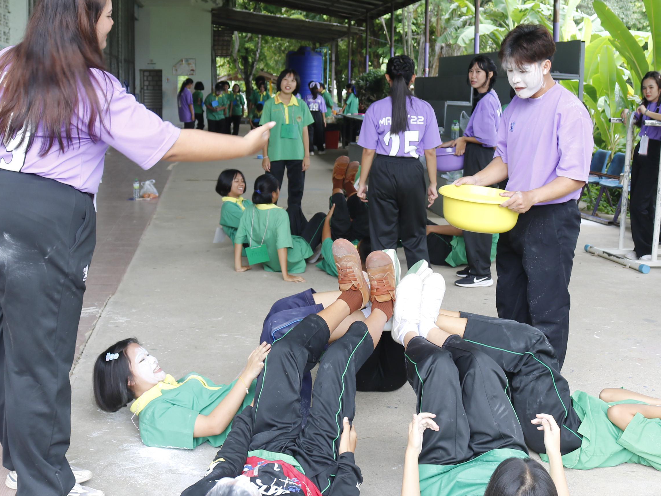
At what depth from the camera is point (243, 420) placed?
3.02m

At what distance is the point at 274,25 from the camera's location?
25.1 m

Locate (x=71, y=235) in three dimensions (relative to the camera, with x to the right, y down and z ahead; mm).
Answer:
(-850, -44, 2620)

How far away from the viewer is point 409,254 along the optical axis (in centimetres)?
590

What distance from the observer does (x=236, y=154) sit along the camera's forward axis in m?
2.58

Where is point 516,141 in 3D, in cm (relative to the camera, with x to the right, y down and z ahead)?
(90, -52, 381)

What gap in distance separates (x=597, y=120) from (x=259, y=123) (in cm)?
508

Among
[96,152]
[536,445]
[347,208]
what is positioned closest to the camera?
[96,152]

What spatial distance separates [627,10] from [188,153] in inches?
1300

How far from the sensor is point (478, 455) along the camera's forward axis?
9.39 feet

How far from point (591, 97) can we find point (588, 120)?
8078 millimetres

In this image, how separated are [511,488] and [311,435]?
926 mm

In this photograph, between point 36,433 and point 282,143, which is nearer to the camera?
point 36,433

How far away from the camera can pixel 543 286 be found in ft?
12.2

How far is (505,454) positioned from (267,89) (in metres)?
18.0

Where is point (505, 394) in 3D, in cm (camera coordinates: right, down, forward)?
(66, 55, 301)

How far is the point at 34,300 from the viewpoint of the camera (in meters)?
2.59

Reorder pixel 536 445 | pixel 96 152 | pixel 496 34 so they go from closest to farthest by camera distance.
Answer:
pixel 96 152, pixel 536 445, pixel 496 34

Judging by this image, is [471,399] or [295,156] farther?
[295,156]

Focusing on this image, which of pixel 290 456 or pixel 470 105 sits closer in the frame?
pixel 290 456

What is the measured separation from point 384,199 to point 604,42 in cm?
697

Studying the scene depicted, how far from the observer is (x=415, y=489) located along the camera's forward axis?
2.65 meters

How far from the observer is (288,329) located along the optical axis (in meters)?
3.43
